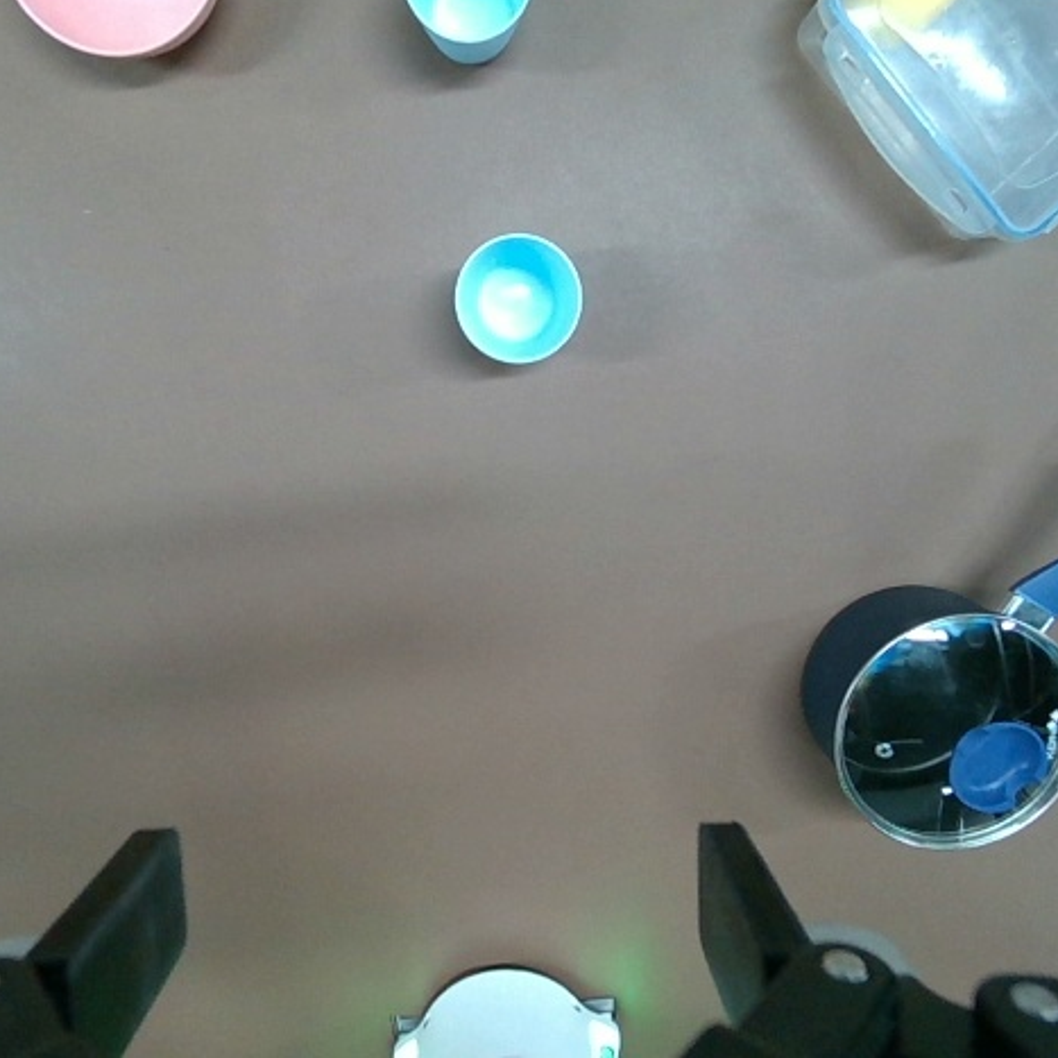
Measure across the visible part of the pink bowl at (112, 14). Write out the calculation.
Physical span ~ 11.0 cm
Opposite edges: (28, 14), (207, 14)
Apparent span = 207 - 28 = 179 px
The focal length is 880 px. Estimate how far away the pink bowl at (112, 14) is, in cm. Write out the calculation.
Distance = focal length * physical span / apparent span = 880 * 11.0 / 179 = 54.1 cm
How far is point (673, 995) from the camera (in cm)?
72.8
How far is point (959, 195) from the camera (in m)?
0.55
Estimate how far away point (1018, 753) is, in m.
0.55
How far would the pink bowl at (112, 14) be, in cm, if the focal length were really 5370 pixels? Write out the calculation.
Distance = focal length * physical span / apparent span = 5370 * 11.0 / 179 = 330.0 cm
